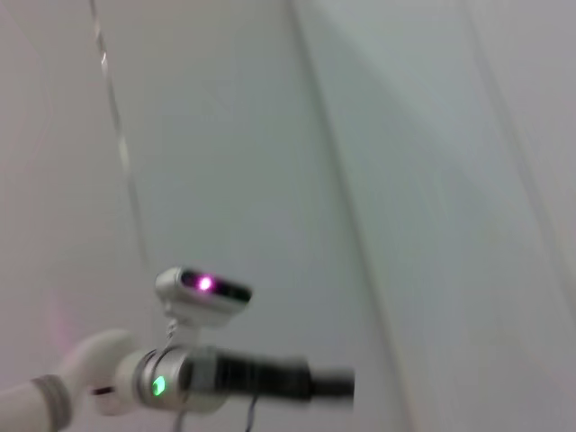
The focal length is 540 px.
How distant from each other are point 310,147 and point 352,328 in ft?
0.99

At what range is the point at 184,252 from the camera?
0.79m

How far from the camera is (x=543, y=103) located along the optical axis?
0.60 m

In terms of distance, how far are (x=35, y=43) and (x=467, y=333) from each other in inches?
28.74

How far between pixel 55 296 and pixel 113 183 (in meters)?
0.17

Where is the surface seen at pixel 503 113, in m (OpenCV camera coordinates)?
(0.244, -0.120, 0.639)

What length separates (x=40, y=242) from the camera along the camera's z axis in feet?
2.45

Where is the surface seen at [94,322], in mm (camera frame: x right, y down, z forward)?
(-269, 142, 742)

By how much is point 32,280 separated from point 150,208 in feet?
0.59

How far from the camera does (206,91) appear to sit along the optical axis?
2.835 feet

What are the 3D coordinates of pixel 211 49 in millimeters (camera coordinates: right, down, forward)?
(-133, -272, 885)

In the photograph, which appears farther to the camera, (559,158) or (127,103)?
(127,103)

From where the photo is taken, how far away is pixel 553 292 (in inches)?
24.13

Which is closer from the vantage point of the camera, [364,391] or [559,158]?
[559,158]

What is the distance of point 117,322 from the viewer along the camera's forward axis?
2.457 feet

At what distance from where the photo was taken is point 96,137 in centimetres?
79.4

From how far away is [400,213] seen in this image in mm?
796

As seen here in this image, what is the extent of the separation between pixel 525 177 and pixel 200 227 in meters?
0.45

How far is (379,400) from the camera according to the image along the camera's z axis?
2.748 ft

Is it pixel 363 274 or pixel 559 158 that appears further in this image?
pixel 363 274

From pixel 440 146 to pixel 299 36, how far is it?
1.197 ft
